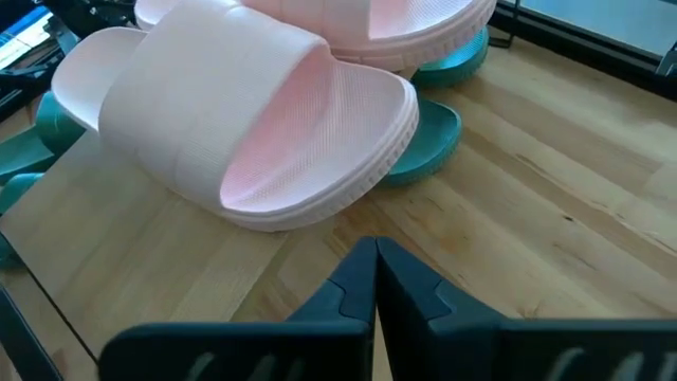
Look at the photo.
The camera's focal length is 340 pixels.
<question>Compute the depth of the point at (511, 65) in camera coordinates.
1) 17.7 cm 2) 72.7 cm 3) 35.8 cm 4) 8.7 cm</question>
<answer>3) 35.8 cm</answer>
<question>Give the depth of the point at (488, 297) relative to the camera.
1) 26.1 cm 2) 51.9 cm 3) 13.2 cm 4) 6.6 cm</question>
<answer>1) 26.1 cm</answer>
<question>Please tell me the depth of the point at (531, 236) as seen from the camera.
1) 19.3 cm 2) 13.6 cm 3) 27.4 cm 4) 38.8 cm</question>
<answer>3) 27.4 cm</answer>
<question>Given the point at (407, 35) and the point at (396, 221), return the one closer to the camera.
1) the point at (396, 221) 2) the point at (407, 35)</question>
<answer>2) the point at (407, 35)</answer>
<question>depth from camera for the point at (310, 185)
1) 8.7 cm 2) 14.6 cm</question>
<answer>2) 14.6 cm</answer>
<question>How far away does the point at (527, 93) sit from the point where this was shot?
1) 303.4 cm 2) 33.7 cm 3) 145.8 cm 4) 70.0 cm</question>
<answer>2) 33.7 cm</answer>
